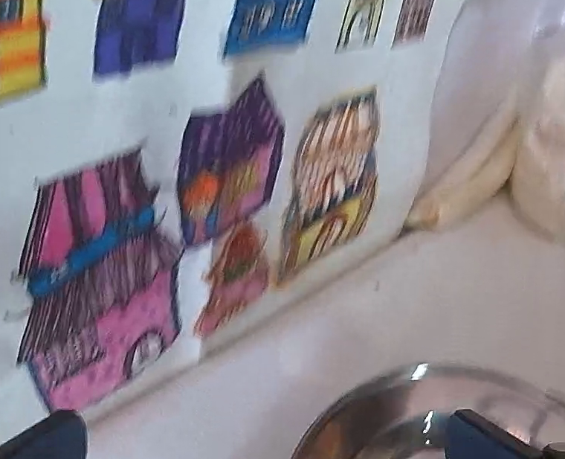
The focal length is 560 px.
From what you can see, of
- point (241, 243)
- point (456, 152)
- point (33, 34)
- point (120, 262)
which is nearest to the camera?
point (33, 34)

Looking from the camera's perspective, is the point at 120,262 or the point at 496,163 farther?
the point at 496,163

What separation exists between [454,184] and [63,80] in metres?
0.319

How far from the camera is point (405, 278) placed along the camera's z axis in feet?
1.123

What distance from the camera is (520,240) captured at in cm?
40.3

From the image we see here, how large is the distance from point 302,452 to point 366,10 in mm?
201

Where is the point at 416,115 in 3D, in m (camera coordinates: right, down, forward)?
(0.085, -0.073, 0.341)

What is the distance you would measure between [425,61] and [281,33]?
138mm

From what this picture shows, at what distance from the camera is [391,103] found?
31.2cm

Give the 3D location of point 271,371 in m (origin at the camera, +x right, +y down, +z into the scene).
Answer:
(-0.005, 0.069, 0.267)

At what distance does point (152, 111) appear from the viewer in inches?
7.36

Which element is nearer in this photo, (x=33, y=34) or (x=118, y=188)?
(x=33, y=34)

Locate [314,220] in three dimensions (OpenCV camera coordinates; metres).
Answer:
(0.017, -0.005, 0.300)

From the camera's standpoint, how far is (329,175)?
0.294 meters

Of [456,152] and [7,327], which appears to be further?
[456,152]

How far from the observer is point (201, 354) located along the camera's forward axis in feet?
0.879

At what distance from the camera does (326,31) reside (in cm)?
24.0

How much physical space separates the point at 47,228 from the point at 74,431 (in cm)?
7.7

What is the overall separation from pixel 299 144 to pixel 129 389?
0.459 ft

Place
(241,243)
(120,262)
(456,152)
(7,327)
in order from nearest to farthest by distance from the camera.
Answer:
(7,327) → (120,262) → (241,243) → (456,152)

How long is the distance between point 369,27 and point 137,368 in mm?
198

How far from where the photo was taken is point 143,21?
0.166m

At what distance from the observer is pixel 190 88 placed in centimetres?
19.4
